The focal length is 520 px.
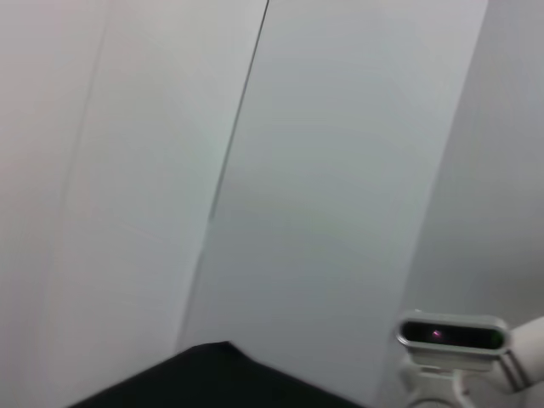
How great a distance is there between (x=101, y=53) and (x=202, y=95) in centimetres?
24.2

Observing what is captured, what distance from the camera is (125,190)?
0.708 metres

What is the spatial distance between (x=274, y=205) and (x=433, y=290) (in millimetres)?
355

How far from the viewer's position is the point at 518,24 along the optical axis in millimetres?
1003

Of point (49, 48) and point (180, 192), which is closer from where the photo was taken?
point (49, 48)

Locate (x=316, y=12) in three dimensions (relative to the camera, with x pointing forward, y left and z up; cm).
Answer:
(91.4, -8.8, 34.1)

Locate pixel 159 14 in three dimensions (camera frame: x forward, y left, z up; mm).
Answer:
(702, 144, 258)

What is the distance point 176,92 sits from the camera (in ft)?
2.540

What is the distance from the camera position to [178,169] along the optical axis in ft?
2.682

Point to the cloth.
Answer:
[213, 374]

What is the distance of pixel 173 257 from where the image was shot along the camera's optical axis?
0.857m

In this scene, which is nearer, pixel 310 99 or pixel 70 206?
pixel 70 206

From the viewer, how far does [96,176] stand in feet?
2.132

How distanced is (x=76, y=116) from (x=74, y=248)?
161 millimetres

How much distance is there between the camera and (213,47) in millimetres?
841

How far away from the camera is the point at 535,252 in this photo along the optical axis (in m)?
0.990

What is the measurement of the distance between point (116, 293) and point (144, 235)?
9.4 centimetres

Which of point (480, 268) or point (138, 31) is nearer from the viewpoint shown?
point (138, 31)
